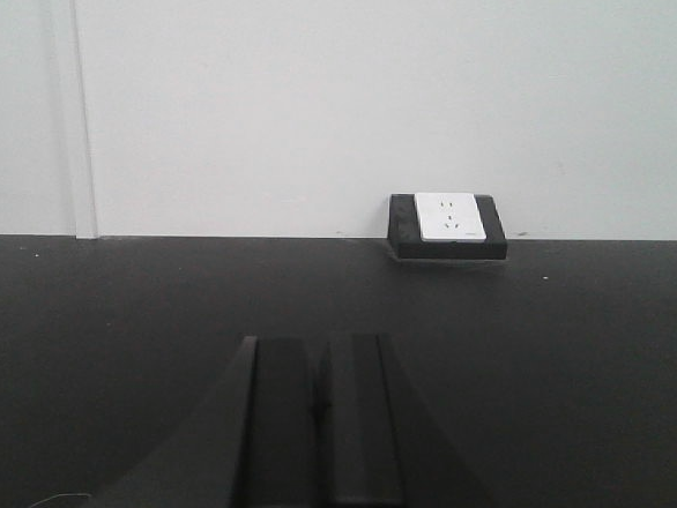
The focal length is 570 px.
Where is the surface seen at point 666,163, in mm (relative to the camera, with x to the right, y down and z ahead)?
(472, -132, 847)

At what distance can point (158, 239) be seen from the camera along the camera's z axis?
80.2 centimetres

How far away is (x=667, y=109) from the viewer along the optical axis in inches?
32.29

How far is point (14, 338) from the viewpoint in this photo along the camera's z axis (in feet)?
1.72

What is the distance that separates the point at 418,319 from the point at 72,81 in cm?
54.5

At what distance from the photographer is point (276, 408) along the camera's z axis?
9.7 cm

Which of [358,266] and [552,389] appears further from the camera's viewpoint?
[358,266]

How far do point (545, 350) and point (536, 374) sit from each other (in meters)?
0.05

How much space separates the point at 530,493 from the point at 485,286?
1.111 feet

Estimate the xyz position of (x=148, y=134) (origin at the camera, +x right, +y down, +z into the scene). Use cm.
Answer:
(-26.1, -16.4, 77.1)

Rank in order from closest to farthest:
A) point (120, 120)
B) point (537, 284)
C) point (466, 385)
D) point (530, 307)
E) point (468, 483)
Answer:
point (468, 483), point (466, 385), point (530, 307), point (537, 284), point (120, 120)

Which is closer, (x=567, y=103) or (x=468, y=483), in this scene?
(x=468, y=483)

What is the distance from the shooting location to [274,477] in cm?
8.3

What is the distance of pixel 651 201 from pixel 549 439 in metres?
0.58

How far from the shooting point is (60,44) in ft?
2.37

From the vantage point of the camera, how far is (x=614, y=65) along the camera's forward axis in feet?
2.60

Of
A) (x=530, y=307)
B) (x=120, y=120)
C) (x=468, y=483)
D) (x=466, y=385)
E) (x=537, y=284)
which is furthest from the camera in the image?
(x=120, y=120)

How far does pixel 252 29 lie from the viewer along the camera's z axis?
29.09 inches

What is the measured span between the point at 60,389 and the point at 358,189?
490mm

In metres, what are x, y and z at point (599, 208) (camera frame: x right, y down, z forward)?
(0.384, -0.068, 0.863)

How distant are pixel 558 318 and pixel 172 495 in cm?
60.3

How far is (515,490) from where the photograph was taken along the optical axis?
1.228 ft

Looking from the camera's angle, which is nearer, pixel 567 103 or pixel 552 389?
pixel 552 389
